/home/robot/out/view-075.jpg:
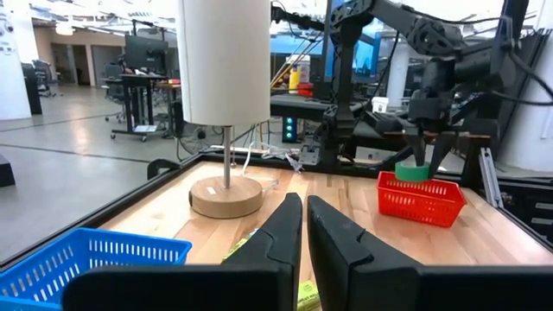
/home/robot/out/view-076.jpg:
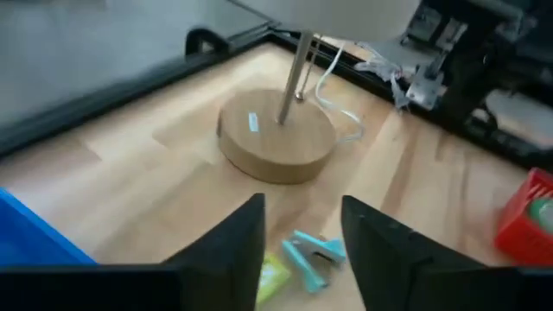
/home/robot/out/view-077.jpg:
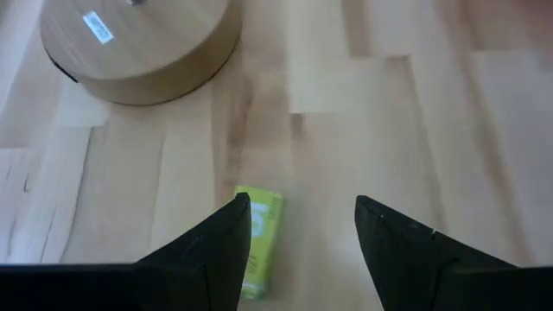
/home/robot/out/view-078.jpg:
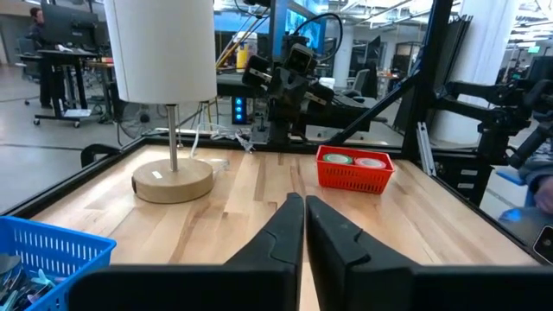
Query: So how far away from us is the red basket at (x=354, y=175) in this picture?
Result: 57.7cm
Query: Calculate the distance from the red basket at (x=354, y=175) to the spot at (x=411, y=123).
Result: 31.7cm
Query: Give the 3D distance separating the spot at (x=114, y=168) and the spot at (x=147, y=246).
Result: 30.5cm
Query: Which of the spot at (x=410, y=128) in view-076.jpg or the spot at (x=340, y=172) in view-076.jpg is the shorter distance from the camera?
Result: the spot at (x=340, y=172) in view-076.jpg
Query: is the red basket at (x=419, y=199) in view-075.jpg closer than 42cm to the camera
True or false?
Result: false
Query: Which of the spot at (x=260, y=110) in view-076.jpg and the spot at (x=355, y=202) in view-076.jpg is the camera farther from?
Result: the spot at (x=260, y=110) in view-076.jpg
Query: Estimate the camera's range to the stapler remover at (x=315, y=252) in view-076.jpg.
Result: 28.7cm
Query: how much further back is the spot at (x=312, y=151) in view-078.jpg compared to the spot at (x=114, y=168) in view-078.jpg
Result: 17.1cm
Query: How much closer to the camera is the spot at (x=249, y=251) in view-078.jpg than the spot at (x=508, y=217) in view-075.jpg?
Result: 53.2cm
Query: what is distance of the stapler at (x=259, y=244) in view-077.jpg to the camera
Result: 16.6cm
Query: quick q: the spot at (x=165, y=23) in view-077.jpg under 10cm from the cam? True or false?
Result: false
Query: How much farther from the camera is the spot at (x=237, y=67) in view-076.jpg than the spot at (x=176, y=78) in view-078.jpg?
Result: 10.1cm
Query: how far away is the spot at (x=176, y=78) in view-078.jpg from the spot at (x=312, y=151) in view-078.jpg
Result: 45.2cm
